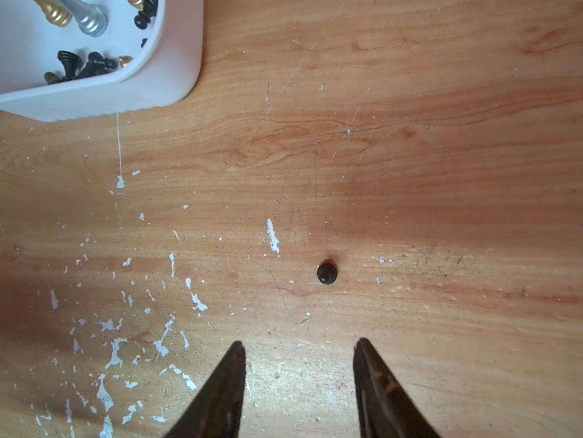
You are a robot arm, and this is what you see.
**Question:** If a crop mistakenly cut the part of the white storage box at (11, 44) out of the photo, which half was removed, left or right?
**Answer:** left

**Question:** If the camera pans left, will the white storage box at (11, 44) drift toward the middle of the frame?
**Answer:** yes

